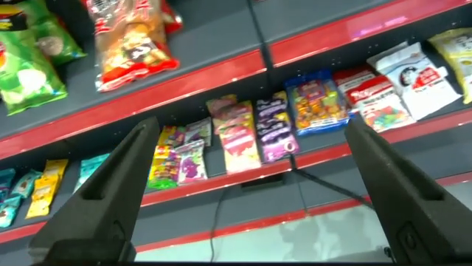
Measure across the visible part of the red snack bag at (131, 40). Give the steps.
Actual span: about 14.0 cm
Edge pixels: (96, 45), (165, 37)
Span in the image = sqrt((165 - 96)^2 + (45 - 37)^2) = 69 px
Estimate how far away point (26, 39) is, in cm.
52.2
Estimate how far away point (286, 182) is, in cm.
111.2
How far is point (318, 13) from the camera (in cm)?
41.3
